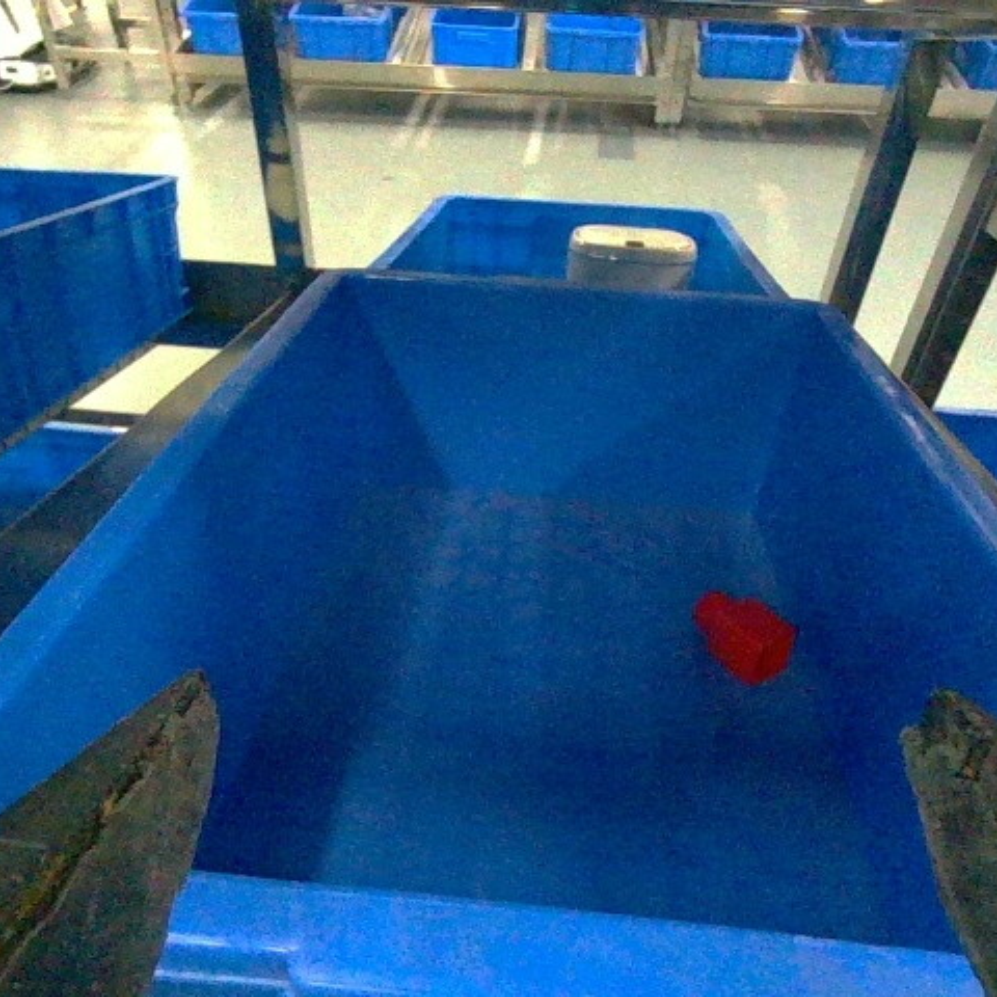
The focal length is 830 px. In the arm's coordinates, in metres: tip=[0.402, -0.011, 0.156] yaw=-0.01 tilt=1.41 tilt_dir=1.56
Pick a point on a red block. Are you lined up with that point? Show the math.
Red block: at (746, 638)
Where the gripper would land, going straight down: below the image
Offset right in the image: about 0.139 m
Offset up in the image: about 0.268 m
Image right, in the arm's axes = (cos(yaw), sin(yaw)) = (cos(-0.01), sin(-0.01)) = (1.000, -0.010)
Image up, in the arm's axes = (-sin(yaw), cos(yaw)) = (0.010, 1.000)
Move = offset right * image right + offset up * image up = 0.139 * (1.000, -0.010) + 0.268 * (0.010, 1.000) = (0.142, 0.267) m
New position = tip + move = (0.402, -0.011) + (0.142, 0.267) = (0.544, 0.256) m
Distance to move = sqrt(0.142^2 + 0.267^2) = 0.302 m
Lined up (within 0.02 m)? 0.302 >= 0.02, so no
